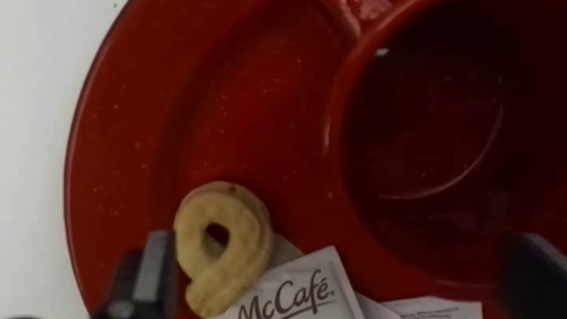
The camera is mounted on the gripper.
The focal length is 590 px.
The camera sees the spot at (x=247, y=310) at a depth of 24.7 cm.
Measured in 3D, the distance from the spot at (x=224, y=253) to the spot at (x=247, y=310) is 2.9 cm.
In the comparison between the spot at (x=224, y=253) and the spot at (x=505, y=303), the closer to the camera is the spot at (x=505, y=303).
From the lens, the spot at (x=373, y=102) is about 23.5 cm away.
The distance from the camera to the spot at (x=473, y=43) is 22.8 cm.
